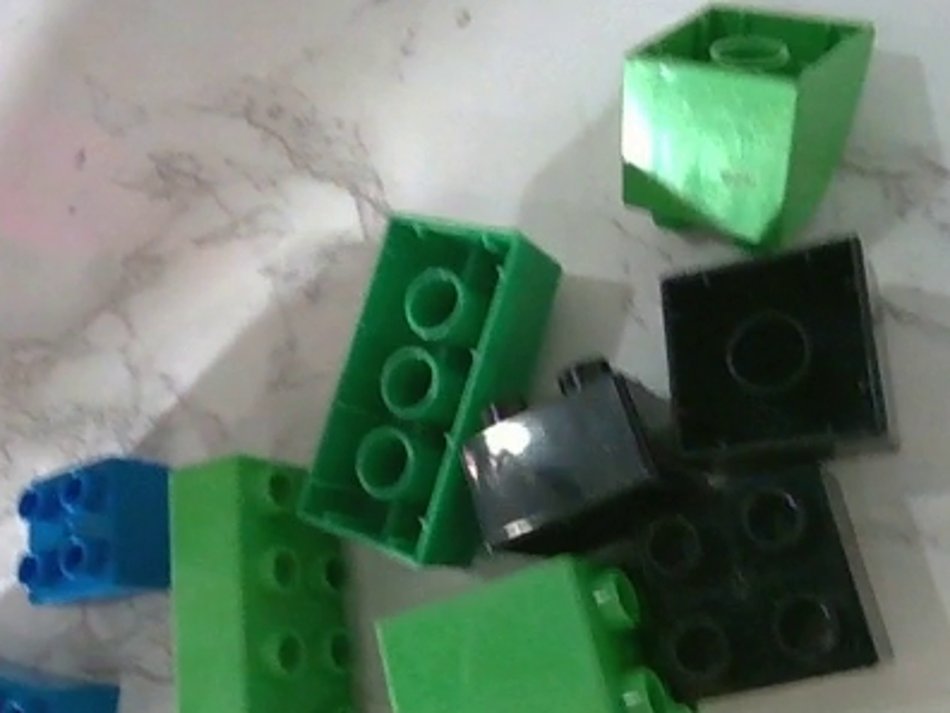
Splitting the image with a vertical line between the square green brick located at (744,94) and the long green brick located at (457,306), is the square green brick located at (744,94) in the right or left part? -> right
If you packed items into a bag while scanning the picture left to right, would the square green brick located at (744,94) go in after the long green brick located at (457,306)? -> yes
